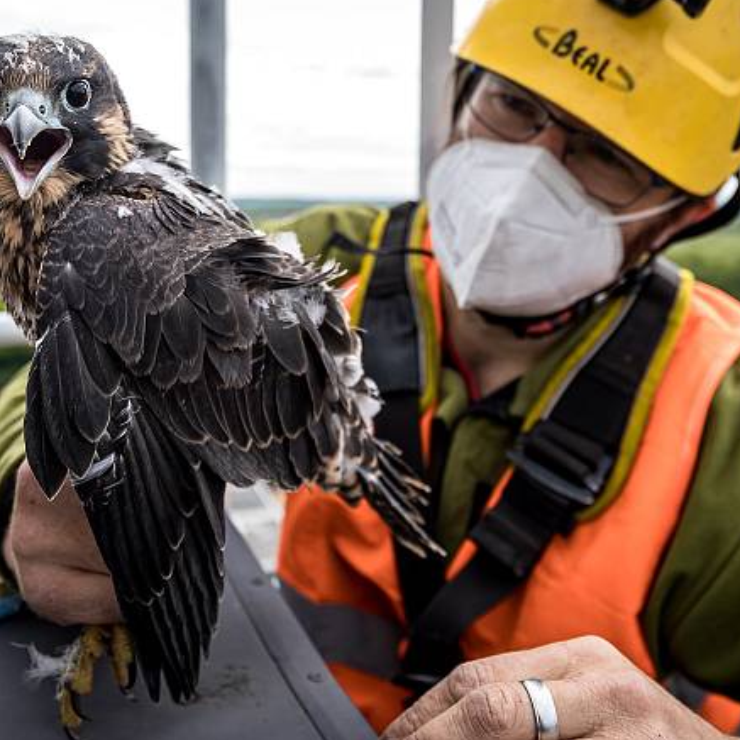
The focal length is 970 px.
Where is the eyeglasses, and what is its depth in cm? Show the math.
Position in the image: (581, 141)
Endpoints: (473, 88), (647, 192)
Apparent size = √((647 - 473)² + (192 - 88)²) = 203 px
Physical size ≈ 15.1 cm
Depth = focal length · physical size / apparent size = 970 · 15.1 / 203 = 72.2 cm
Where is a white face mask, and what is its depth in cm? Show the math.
Position in the image: (522, 231)
Endpoints: (430, 190), (617, 271)
Apparent size = √((617 - 430)² + (271 - 190)²) = 204 px
Physical size ≈ 15.0 cm
Depth = focal length · physical size / apparent size = 970 · 15.0 / 204 = 71.3 cm
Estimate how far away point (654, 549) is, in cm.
64.5
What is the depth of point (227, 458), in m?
0.48
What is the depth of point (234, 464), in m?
0.48
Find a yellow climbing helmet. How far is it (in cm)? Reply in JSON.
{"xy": [652, 51], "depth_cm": 65.8}
